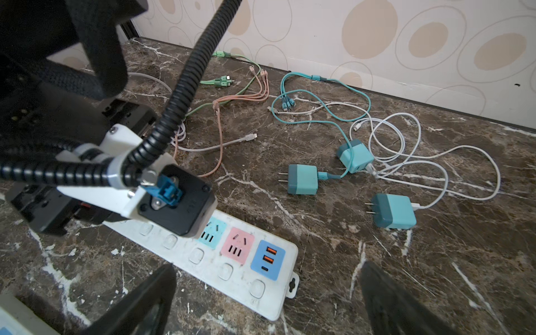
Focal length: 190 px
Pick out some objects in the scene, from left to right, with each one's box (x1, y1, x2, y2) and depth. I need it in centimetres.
- white power strip: [104, 210, 299, 321]; 22.5 cm
- white charging cable: [128, 72, 186, 145]; 38.4 cm
- green charging cable: [200, 75, 235, 87]; 46.8 cm
- teal charging cable: [280, 72, 371, 122]; 41.4 cm
- teal charger: [288, 164, 318, 195]; 29.0 cm
- teal charger: [337, 139, 374, 174]; 31.0 cm
- white charging cable: [349, 105, 501, 209]; 33.1 cm
- teal charger: [371, 194, 416, 229]; 25.7 cm

